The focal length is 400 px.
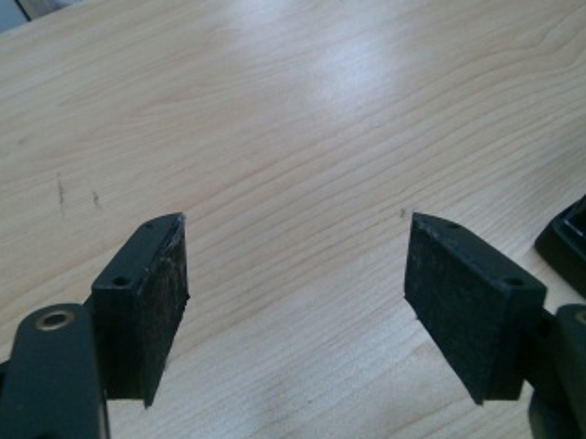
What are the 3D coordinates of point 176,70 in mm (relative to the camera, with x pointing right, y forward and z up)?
(-89, 294, 114)

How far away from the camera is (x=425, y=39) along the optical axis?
0.912 ft

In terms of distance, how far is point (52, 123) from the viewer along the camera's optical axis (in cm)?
27.5

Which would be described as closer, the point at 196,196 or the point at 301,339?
the point at 301,339

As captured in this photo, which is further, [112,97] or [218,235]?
[112,97]

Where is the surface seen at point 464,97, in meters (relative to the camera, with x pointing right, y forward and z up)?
(0.099, 0.240, 0.071)

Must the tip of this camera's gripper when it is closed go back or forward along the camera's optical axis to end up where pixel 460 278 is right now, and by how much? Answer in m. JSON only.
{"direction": "back", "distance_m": 0.029}

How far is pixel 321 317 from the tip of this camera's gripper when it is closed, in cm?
6.9

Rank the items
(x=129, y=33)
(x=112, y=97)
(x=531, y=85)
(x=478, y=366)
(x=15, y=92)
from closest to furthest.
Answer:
(x=478, y=366), (x=531, y=85), (x=112, y=97), (x=15, y=92), (x=129, y=33)

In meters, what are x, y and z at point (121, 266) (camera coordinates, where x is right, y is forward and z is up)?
(-0.034, 0.075, -0.009)

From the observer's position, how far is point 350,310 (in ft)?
0.562

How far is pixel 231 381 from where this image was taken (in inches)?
6.23

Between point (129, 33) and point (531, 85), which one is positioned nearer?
point (531, 85)

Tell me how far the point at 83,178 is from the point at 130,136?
0.042m

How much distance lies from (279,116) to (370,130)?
5.7 centimetres

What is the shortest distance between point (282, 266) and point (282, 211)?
32mm

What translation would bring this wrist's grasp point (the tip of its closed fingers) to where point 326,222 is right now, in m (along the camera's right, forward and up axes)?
(0.017, 0.086, 0.005)

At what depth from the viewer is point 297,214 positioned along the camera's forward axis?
0.204 m

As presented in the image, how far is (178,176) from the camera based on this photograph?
22.9 cm

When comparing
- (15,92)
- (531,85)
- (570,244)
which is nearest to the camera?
(570,244)

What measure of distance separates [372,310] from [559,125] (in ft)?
0.476

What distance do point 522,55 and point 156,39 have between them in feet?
0.890

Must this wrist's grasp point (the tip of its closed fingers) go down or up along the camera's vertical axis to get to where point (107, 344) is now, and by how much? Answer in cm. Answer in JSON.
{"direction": "down", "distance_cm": 1.7}

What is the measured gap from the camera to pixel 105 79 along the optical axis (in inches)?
11.83

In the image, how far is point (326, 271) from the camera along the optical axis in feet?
0.601

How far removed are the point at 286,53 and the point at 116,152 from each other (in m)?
0.141

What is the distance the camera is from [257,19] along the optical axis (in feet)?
1.060
